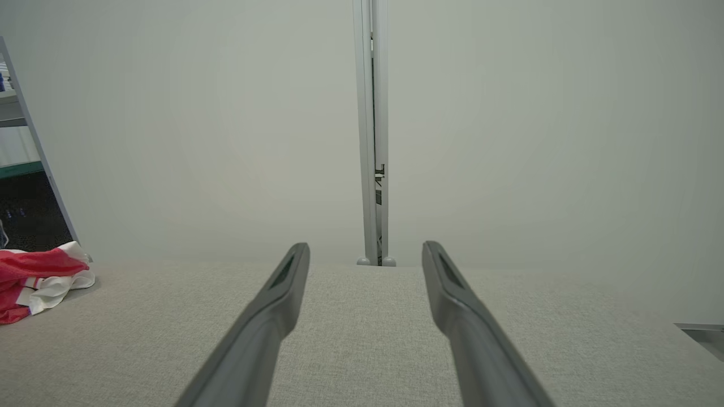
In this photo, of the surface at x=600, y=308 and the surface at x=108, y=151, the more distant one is the surface at x=108, y=151.
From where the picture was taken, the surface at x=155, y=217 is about 83.9 cm away.
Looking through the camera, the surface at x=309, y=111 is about 69.3 cm away.
